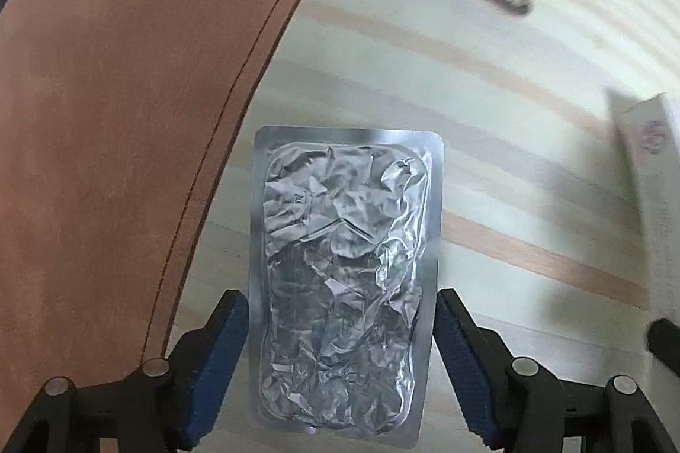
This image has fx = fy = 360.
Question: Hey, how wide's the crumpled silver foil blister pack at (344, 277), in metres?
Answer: 0.071 metres

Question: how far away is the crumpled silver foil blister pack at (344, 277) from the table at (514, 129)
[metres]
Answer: 0.140 metres

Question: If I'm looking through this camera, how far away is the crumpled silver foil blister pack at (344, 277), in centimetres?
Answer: 13.1 centimetres

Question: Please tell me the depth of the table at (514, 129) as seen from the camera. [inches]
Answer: 7.7 inches

